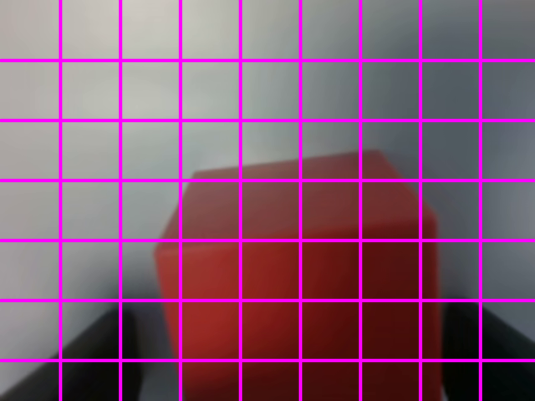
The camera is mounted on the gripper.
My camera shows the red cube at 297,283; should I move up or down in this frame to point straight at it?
up
